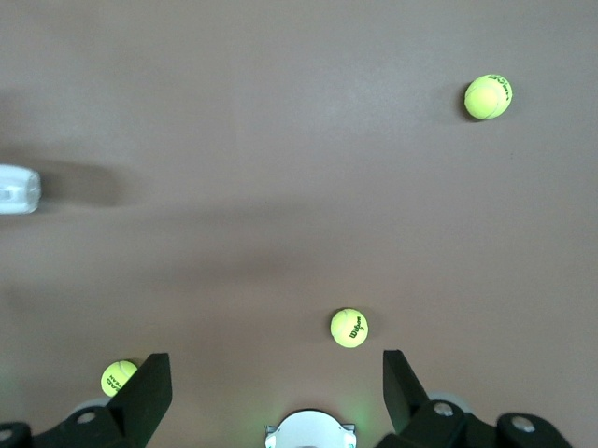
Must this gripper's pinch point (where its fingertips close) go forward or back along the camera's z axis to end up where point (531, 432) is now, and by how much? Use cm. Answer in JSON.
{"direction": "back", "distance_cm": 7.3}

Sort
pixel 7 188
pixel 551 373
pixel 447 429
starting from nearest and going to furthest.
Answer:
1. pixel 447 429
2. pixel 7 188
3. pixel 551 373

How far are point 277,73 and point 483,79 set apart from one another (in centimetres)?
32.5

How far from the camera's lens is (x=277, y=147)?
2.071 ft

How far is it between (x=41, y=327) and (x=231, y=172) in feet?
1.684

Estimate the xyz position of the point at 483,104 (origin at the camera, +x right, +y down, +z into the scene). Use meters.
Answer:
(0.282, -0.188, 0.554)

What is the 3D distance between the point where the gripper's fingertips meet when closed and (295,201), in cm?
49.8

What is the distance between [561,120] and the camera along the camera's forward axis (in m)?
0.602

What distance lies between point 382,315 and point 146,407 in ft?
2.024

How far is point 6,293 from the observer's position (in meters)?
0.717

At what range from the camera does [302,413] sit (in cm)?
73.6

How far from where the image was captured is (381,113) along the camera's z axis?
0.611 metres

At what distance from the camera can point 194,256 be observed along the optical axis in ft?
2.242

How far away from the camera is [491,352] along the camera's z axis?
0.703 metres

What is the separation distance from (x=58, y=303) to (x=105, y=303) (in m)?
0.097

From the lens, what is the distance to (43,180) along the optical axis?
662mm

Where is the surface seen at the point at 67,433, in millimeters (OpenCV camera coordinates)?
(-63, 57, 97)

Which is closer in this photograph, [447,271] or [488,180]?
[488,180]

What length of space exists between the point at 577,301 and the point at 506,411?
263 mm

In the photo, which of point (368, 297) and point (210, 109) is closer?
point (210, 109)

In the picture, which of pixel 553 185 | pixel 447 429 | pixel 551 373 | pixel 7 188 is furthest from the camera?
pixel 551 373

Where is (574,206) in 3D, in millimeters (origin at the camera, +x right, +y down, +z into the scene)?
(483, -33, 633)

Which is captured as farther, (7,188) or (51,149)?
(51,149)

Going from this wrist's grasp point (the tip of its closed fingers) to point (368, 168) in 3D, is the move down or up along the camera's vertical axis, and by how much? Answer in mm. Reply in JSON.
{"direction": "up", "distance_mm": 160}

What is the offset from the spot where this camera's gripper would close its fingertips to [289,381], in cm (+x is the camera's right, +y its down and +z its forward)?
(-1.4, 25.9, 57.2)

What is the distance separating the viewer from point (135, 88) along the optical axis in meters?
0.618

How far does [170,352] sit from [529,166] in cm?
76.1
